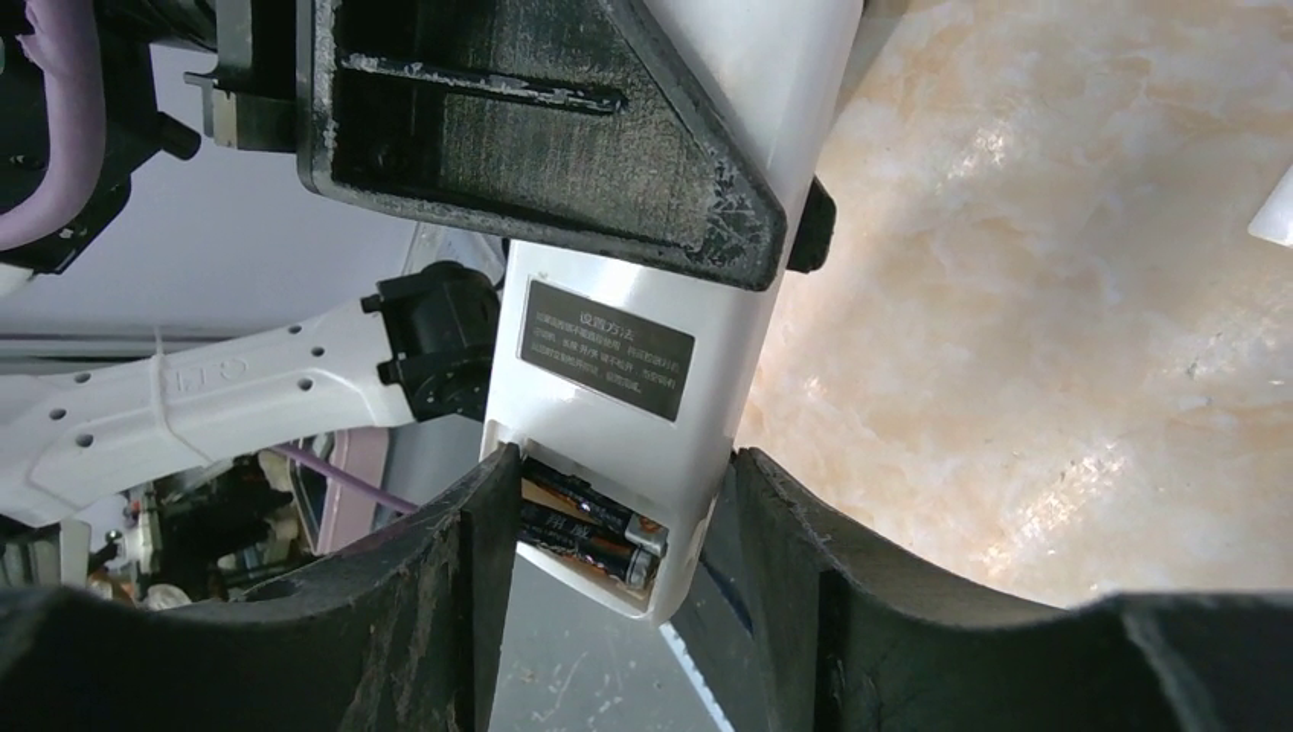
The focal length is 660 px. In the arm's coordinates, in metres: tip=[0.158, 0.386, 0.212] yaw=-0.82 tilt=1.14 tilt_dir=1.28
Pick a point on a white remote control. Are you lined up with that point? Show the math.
White remote control: pixel (587, 435)
Going straight down, the gripper lands at: (629, 461)
Gap right in the image ≈ 0.008 m (measured parallel to the ground, though from here the point appears left of the landing spot)
Gap up in the image ≈ 0.007 m
Image right, in the arm's axes = (cos(yaw), sin(yaw)) = (cos(-0.82), sin(-0.82)) = (0.682, -0.731)
Image up, in the arm's axes = (-sin(yaw), cos(yaw)) = (0.731, 0.682)
Move = gap right · image right + gap up · image up = 0.008 · (0.682, -0.731) + 0.007 · (0.731, 0.682) = (0.011, -0.001) m
Goal = tip + move = (0.158, 0.386) + (0.011, -0.001) = (0.169, 0.385) m
Length of the move = √(0.011² + (-0.001)²) = 0.011 m
Lined up (within 0.02 m)? 0.011 < 0.02, so yes
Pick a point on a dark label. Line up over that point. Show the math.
Dark label: pixel (607, 348)
Going straight down, the gripper lands at: (629, 461)
Gap right in the image ≈ 0.018 m (measured parallel to the ground, though from here the point appears left of the landing spot)
Gap up in the image ≈ 0.023 m
Image right, in the arm's axes = (cos(yaw), sin(yaw)) = (cos(-0.82), sin(-0.82)) = (0.682, -0.731)
Image up, in the arm's axes = (-sin(yaw), cos(yaw)) = (0.731, 0.682)
Move = gap right · image right + gap up · image up = 0.018 · (0.682, -0.731) + 0.023 · (0.731, 0.682) = (0.029, 0.003) m
Goal = tip + move = (0.158, 0.386) + (0.029, 0.003) = (0.187, 0.389) m
Length of the move = √(0.029² + 0.003²) = 0.029 m
Already lined up (within 0.02 m)? 0.029 ≥ 0.02, so no
